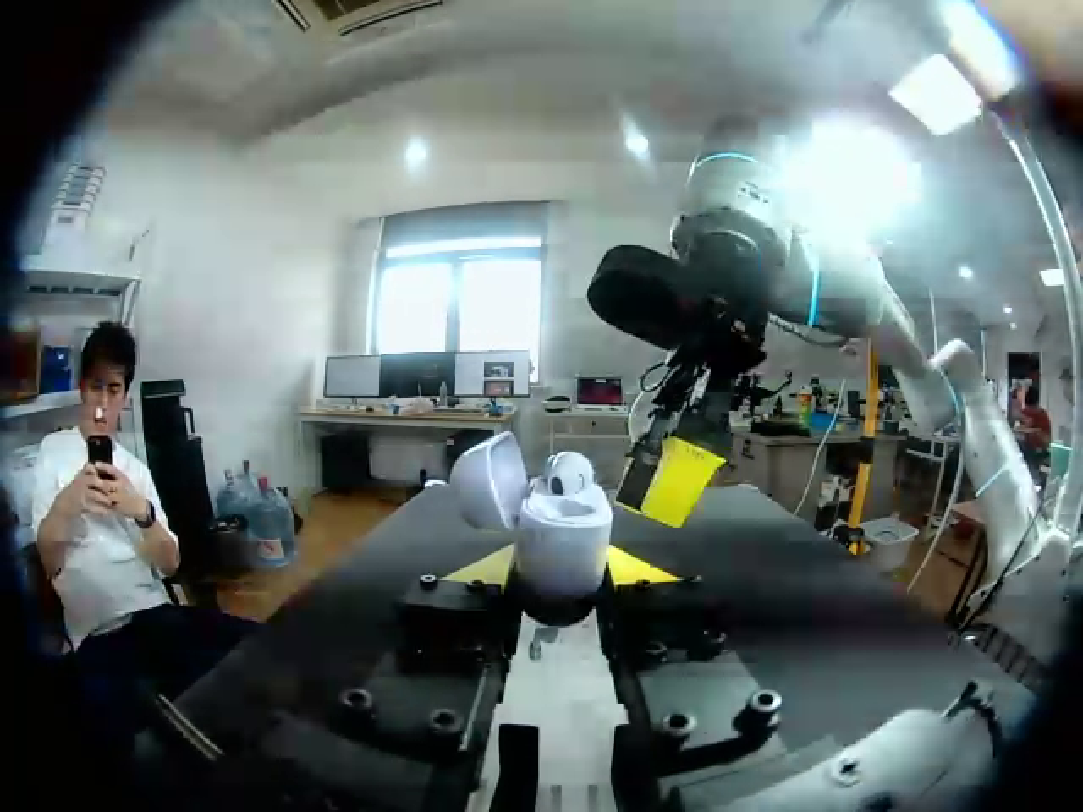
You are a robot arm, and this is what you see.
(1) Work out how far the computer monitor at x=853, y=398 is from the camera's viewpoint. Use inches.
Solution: About 97.5 inches
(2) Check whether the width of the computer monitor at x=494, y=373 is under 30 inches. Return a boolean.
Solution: True
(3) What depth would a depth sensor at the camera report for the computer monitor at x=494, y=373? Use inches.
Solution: About 102.7 inches
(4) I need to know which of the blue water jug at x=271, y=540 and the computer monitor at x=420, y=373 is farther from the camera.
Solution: The computer monitor
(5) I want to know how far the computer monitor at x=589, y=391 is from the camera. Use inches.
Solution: About 106.6 inches
